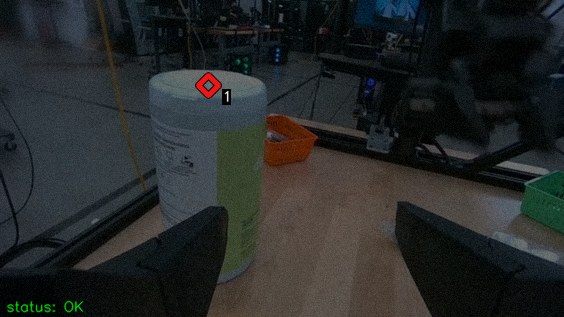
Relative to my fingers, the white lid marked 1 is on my left.
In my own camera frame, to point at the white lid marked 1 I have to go up.
